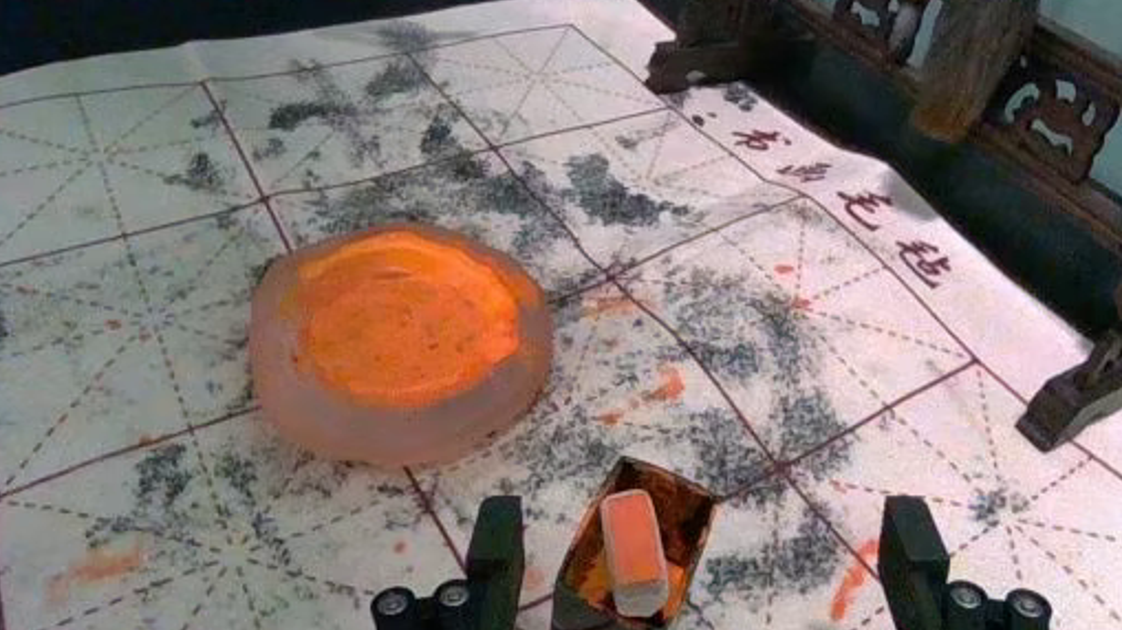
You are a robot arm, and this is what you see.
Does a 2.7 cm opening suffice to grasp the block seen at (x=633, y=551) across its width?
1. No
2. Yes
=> 2
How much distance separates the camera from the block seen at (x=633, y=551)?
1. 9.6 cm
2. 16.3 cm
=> 2
